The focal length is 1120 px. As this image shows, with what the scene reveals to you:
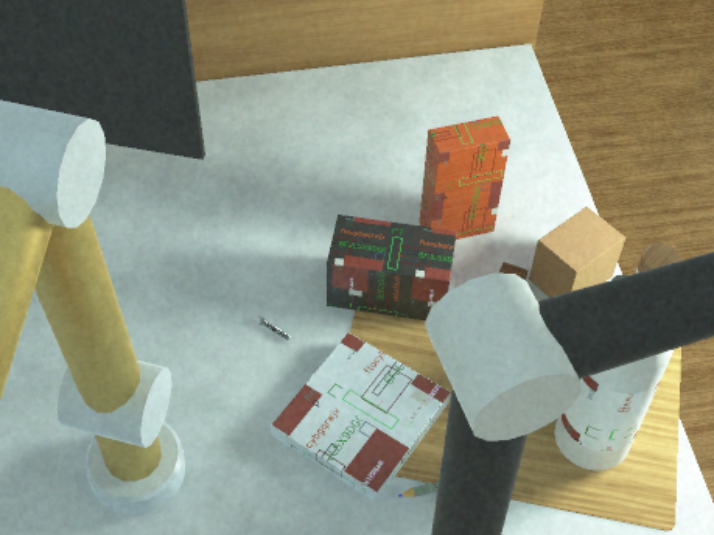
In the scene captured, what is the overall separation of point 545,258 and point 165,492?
0.473m

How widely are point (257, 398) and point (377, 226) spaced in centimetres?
22.5

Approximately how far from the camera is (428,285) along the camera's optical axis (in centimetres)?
118.4

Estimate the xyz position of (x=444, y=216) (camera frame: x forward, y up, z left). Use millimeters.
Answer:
(1267, 57, -98)

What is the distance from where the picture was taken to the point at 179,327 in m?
1.228

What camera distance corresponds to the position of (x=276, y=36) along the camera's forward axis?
1435 millimetres

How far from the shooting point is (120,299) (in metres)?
1.249

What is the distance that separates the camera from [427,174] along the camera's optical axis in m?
1.244

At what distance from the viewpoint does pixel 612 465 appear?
113.2 cm

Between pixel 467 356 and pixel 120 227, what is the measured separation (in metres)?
0.780

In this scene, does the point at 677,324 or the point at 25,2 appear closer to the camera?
the point at 677,324

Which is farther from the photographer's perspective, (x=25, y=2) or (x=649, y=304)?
(x=25, y=2)

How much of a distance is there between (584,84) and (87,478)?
6.659ft

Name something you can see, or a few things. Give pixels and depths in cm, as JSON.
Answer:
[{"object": "box", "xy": [388, 266], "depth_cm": 118.2}, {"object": "monitor", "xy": [2, 10], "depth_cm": 108.5}]

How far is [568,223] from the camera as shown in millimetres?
1232

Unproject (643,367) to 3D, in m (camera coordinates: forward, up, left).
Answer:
(0.983, -0.087, -0.247)

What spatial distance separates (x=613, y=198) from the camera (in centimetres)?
259.6
